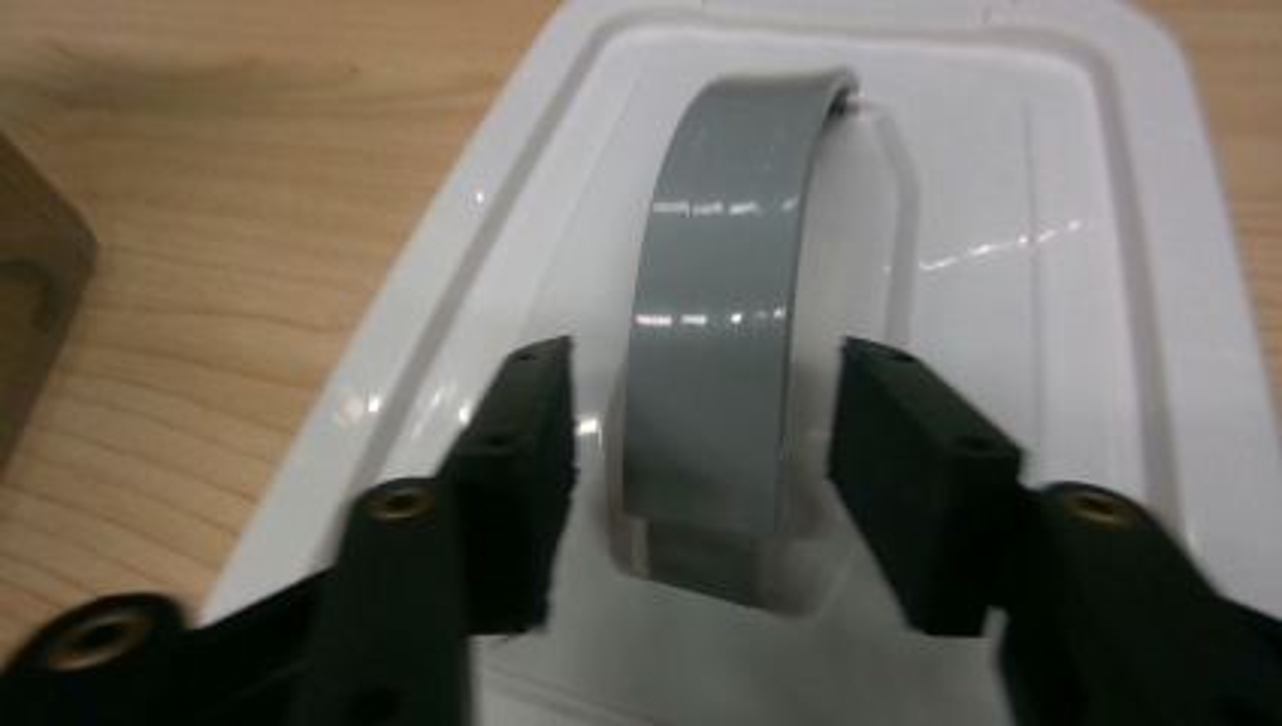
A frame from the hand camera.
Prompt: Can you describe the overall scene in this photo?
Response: A black two-fingered gripper is positioned over a shiny white plastic lid with a raised gray handle, with one finger on each side of the handle. The lid rests above a light wood-grain surface. Part of a brown object is visible at the left edge.

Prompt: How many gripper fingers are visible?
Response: Two

Prompt: Let me know the length of the handle @ column 727, row 349. (Unit: centimetres) Reply in plain English.
Response: From one end to the other, the handle @ column 727, row 349 is roughly 9.2 cm.

Prompt: How far from the camera would you say the handle @ column 727, row 349 is in centimetres? Reply in plain English.
Response: From where the picture was taken, the handle @ column 727, row 349 is about 9.7 cm away.

Prompt: Tell me how wide the handle @ column 727, row 349 is. (Unit: centimetres) Reply in plain English.
Response: In reality, the handle @ column 727, row 349 is 2.4 cm wide.

